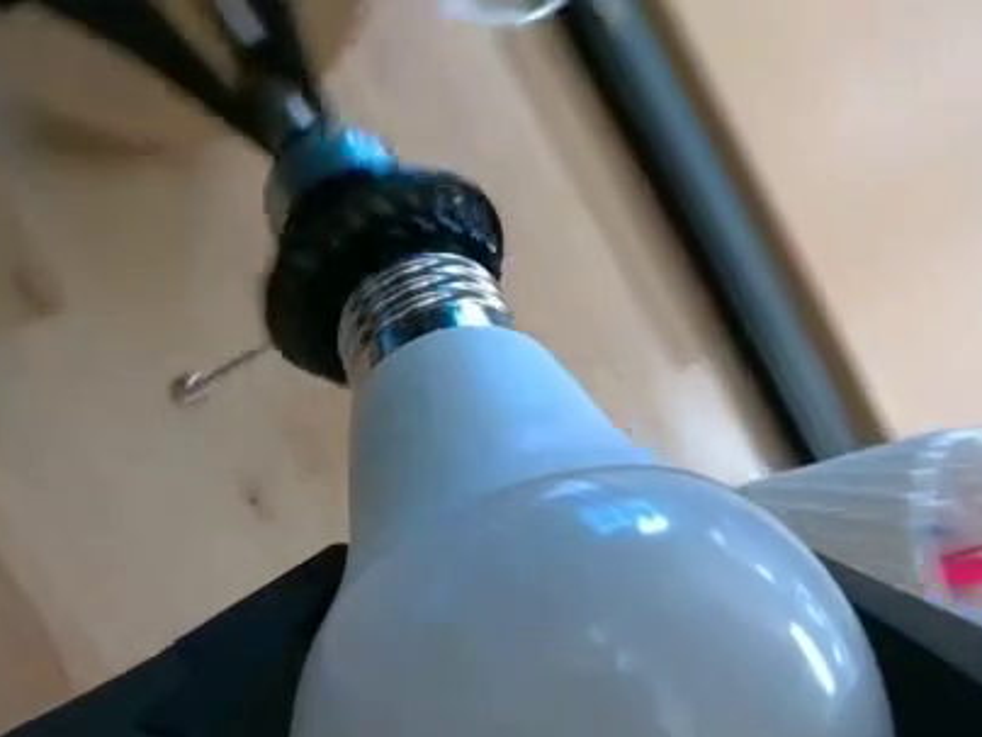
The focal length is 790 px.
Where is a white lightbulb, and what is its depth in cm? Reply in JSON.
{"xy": [591, 704], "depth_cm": 5.9}
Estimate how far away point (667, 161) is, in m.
0.458
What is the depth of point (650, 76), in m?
0.470
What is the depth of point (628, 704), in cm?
5.9
